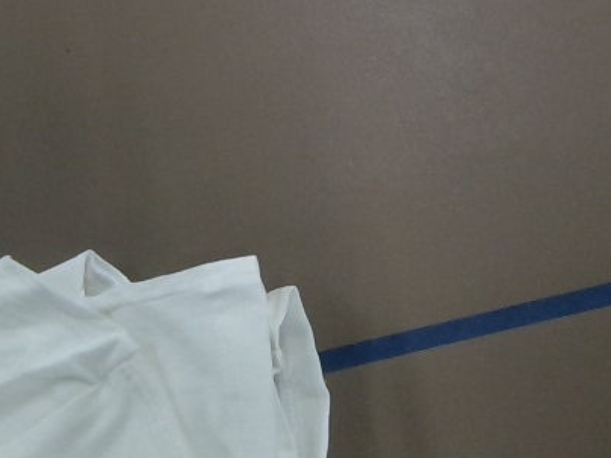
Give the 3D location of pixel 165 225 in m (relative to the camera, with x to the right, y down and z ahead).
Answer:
(-0.066, -0.002, 0.336)

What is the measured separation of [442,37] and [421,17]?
16mm

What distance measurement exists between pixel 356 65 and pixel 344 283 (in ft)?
0.369

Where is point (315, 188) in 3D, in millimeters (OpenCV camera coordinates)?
(5, -20, 337)

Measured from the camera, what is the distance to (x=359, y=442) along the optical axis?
30.6 centimetres

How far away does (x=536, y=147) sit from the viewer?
33.4 centimetres

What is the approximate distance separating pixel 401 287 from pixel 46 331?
161 mm

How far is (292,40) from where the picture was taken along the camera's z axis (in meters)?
0.359

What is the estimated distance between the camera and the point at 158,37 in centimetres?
36.5

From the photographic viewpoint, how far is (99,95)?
35.9 centimetres

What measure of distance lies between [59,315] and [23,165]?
8.0cm

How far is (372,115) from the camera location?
344 mm

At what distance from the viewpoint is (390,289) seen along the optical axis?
321mm

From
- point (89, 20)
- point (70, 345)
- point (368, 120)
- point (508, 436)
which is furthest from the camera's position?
point (89, 20)

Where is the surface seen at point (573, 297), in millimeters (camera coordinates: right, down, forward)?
(122, 31, 315)

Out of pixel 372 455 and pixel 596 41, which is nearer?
pixel 372 455

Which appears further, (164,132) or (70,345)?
(164,132)

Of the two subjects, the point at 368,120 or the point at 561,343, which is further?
the point at 368,120

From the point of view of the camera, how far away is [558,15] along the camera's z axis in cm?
35.1

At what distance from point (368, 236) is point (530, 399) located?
0.101 m

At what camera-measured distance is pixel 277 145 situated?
343mm

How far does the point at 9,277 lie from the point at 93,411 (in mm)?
74

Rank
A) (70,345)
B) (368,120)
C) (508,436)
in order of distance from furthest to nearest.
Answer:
1. (368,120)
2. (70,345)
3. (508,436)
